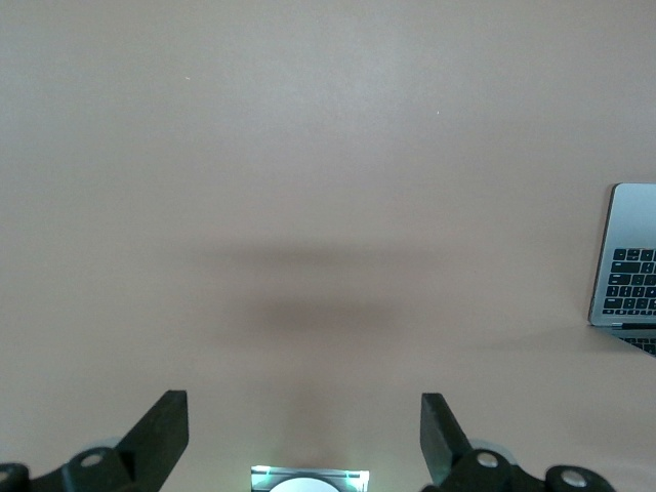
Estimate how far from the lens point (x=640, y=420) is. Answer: Around 62.8 cm.
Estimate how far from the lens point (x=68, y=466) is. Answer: Around 10.1 cm.
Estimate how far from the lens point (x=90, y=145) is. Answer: Around 53.0 cm.
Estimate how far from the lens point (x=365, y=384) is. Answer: Around 61.4 cm.
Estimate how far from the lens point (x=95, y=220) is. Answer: Around 55.4 cm.
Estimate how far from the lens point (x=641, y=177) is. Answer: Around 53.9 cm.
